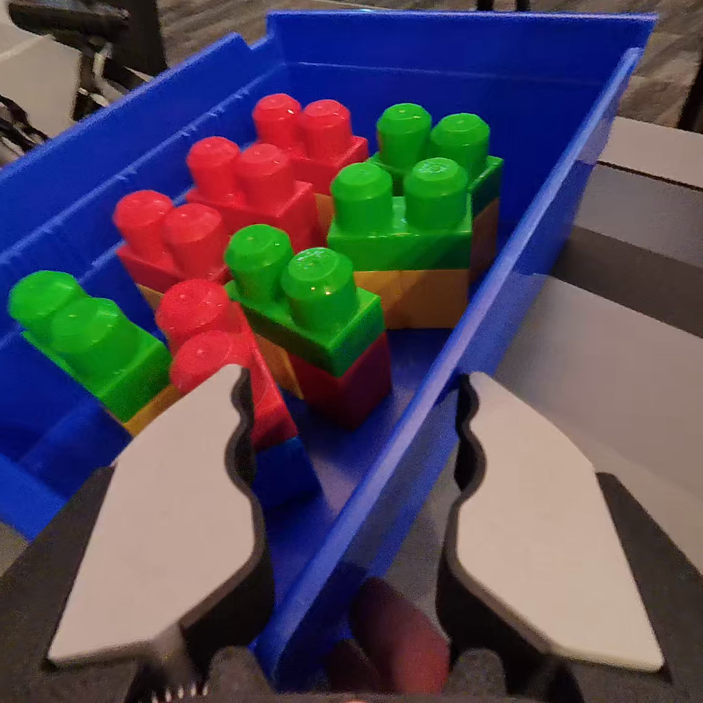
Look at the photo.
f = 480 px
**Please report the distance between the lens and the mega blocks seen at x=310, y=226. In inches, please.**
Somewhere near 9.5 inches.

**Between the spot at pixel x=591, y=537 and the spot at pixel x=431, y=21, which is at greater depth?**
The spot at pixel x=431, y=21 is further away.

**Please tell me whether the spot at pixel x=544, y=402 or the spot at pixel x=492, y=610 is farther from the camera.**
The spot at pixel x=544, y=402 is deeper.

